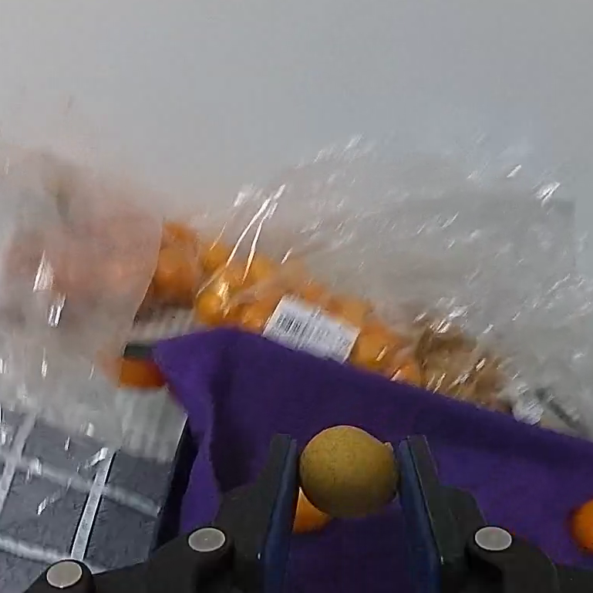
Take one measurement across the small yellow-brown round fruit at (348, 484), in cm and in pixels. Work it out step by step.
True size: about 2.3 cm
Edge pixels: (348, 426), (348, 517)
Apparent size = 517 - 426 = 91 px
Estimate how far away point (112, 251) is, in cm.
25.7
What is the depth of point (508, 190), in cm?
37.4
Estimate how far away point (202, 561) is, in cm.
7.1
